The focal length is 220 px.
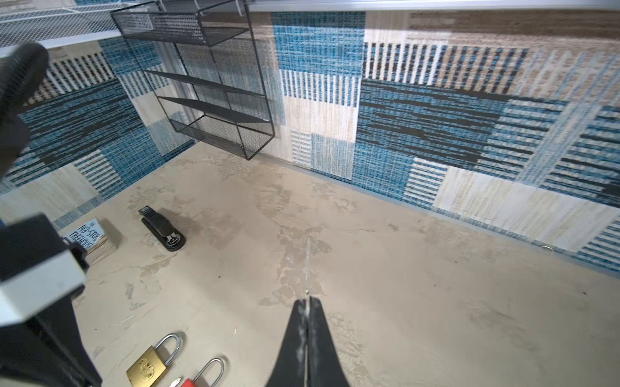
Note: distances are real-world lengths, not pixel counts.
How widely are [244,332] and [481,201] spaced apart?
0.53 meters

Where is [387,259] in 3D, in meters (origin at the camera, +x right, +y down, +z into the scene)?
(0.162, 0.128, 0.434)

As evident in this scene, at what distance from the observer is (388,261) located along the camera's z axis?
0.43 meters

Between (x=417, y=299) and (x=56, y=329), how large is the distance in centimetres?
44.4

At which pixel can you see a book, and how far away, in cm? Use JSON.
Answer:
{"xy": [89, 239], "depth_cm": 49.0}

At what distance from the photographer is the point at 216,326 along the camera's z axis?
371 millimetres

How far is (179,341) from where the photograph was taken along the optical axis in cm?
35.5

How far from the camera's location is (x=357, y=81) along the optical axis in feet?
1.52

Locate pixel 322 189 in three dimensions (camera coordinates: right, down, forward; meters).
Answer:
(0.042, -0.002, 0.588)

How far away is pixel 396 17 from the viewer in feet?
1.20

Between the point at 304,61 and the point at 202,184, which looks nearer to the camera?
the point at 304,61

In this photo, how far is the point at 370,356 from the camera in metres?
0.33

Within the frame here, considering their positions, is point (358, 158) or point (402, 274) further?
point (358, 158)

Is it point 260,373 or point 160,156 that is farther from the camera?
point 160,156

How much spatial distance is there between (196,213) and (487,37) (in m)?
0.66

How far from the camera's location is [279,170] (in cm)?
66.3

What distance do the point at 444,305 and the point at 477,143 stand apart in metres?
0.28

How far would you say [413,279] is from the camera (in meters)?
0.40

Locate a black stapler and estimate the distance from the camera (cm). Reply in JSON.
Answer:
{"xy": [162, 227], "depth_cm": 45.4}
